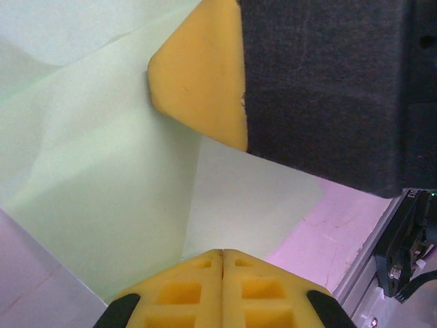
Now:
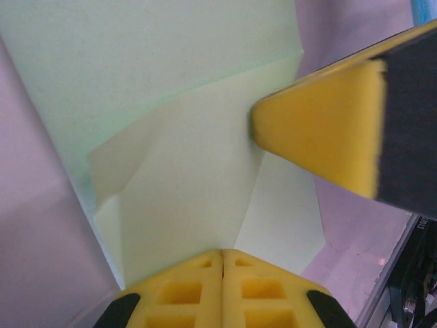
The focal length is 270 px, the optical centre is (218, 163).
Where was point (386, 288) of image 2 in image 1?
[372, 256]
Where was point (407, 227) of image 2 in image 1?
[394, 198]
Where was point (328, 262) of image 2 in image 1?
[303, 237]
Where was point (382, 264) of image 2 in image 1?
[366, 234]
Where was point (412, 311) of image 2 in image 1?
[397, 277]
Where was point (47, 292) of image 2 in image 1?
out of view
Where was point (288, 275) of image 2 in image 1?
on the gripper
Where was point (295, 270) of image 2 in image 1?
[265, 247]
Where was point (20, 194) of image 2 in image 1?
out of view
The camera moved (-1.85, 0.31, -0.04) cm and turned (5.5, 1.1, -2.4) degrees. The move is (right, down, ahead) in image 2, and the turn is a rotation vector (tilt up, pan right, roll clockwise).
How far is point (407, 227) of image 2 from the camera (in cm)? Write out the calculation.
In image 1: (394, 198)
Lens distortion: small
With the camera's turn undone = (394, 198) rotated by (-5.5, -1.1, 2.4) degrees = (388, 232)
Disparity in x = 388 - 407 = -19 px
Pixels from centre = 388 - 218 = 170 px
Depth = (focal length · move right - pixels from centre · move ahead) / disparity = (270 · (-1.85) - 170 · (-0.04)) / (-19) = (-499.5 - (-6.8)) / (-19) = -492.7 / (-19) = 25.9 cm
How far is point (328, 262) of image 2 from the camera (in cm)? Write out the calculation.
In image 1: (303, 237)
Lens distortion: small
With the camera's turn undone = (303, 237) rotated by (-5.5, -1.1, 2.4) degrees = (296, 269)
Disparity in x = 296 - 328 = -32 px
Pixels from centre = 296 - 218 = 78 px
Depth = (focal length · move right - pixels from centre · move ahead) / disparity = (270 · (-1.85) - 78 · (-0.04)) / (-32) = (-499.5 - (-3.12)) / (-32) = -496.38 / (-32) = 15.5 cm
